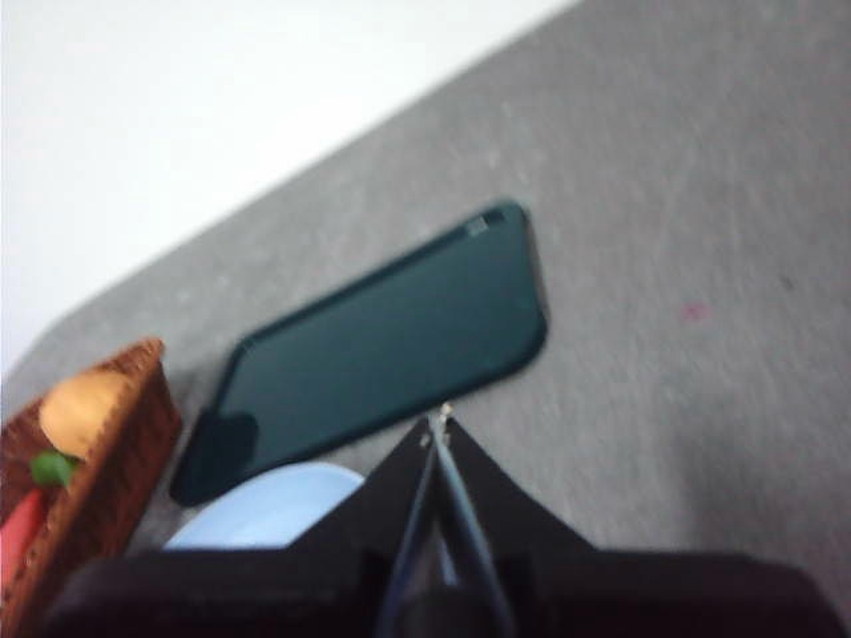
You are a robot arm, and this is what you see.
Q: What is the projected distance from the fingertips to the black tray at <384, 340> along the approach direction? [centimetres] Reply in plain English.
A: The remaining forward travel before the fingers are even with the black tray at <384, 340> is 23.2 cm.
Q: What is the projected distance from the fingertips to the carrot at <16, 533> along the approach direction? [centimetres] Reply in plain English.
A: The remaining forward travel before the fingers are even with the carrot at <16, 533> is 20.2 cm.
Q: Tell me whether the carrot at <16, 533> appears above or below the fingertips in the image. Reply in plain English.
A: In the image, the carrot at <16, 533> is below the fingertips.
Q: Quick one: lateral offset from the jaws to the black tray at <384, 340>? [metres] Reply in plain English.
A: Lining my fingers up with the black tray at <384, 340> takes a sideways move of 0.032 m left.
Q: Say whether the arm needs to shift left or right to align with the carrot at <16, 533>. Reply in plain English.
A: For alignment with the carrot at <16, 533>, the direction of travel is left.
